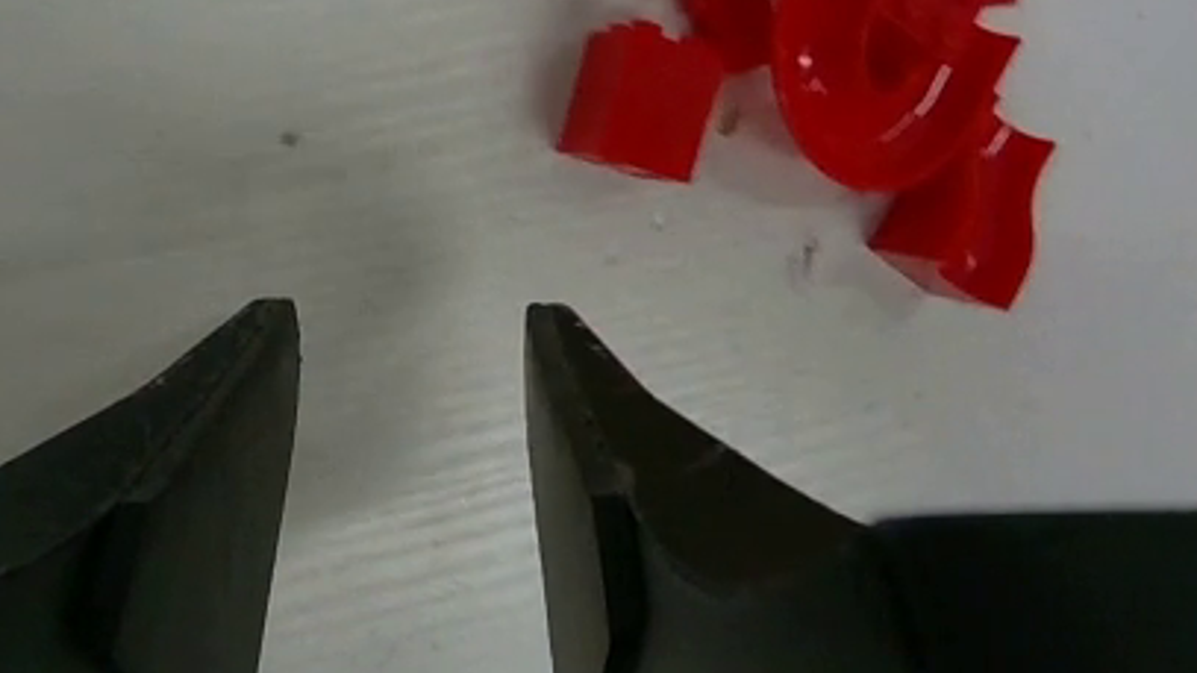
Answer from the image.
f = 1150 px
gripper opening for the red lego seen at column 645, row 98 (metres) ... 0.021
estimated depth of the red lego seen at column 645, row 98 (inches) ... 6.5
